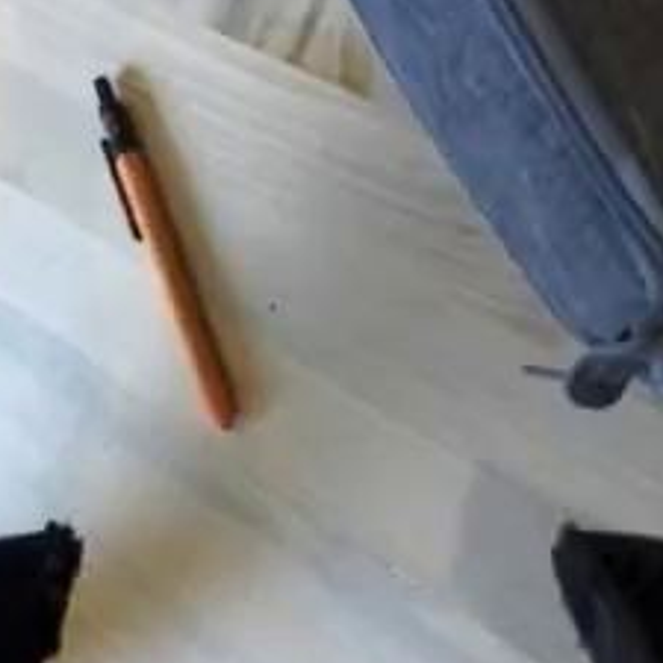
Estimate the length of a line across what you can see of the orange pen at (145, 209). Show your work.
Physical size ≈ 14.4 cm
Opposite edges: (98, 82), (226, 427)
Size in pixels = √((226 - 98)² + (427 - 82)²) = 368 px
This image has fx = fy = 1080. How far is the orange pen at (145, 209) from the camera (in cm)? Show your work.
Distance from the camera = focal length · physical size / size in pixels = 1080 · 14.4 / 368 = 42.3 cm
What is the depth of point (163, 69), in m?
0.412
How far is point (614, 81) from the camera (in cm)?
24.3
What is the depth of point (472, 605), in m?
0.364
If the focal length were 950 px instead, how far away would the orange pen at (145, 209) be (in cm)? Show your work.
Distance from the camera = focal length · physical size / size in pixels = 950 · 14.4 / 368 = 37.2 cm
